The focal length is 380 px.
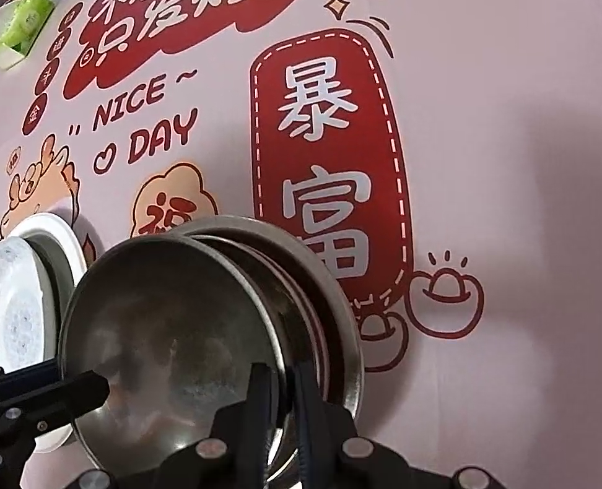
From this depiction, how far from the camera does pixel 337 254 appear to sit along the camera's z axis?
21.5 centimetres

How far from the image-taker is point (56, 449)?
25.5 centimetres

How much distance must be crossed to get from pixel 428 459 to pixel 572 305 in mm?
115

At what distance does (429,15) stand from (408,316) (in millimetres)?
217

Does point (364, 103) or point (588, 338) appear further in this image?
point (364, 103)

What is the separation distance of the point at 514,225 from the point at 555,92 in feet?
0.332

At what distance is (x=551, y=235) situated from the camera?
177mm

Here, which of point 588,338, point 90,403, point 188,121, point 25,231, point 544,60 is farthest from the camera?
point 25,231

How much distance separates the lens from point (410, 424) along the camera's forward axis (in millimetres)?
179

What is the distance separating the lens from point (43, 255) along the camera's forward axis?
0.271 m

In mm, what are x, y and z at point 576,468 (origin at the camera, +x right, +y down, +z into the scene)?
(157, 119, 140)

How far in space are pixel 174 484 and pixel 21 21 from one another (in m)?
0.745

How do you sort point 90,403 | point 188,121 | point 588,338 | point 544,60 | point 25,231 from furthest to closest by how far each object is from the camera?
point 25,231
point 188,121
point 544,60
point 588,338
point 90,403

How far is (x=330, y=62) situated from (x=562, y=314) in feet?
0.721

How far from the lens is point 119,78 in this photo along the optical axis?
1.092ft

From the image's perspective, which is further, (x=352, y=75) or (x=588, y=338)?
(x=352, y=75)

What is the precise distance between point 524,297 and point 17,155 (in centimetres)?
55.2

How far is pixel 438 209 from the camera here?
0.202 metres

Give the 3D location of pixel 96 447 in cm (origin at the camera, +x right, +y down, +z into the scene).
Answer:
(-9.4, 9.2, 13.7)

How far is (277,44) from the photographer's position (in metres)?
0.270

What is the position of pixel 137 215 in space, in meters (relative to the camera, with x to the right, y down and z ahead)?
(-0.126, -0.024, 0.274)

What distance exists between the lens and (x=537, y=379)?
0.534 feet

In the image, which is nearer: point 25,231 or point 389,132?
point 389,132
